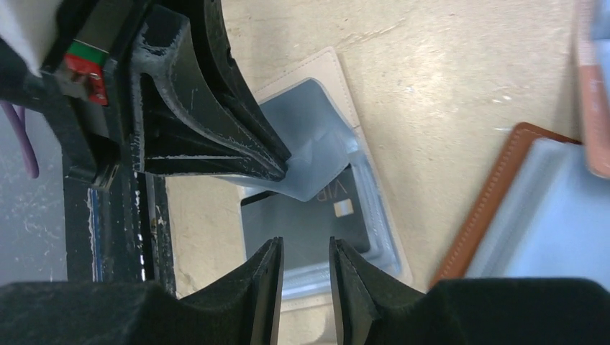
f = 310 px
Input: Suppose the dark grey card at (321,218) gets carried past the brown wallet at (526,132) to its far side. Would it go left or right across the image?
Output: right
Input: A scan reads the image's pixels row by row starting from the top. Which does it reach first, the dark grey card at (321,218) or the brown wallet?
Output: the brown wallet
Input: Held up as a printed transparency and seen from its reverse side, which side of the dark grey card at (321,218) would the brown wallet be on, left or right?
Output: left
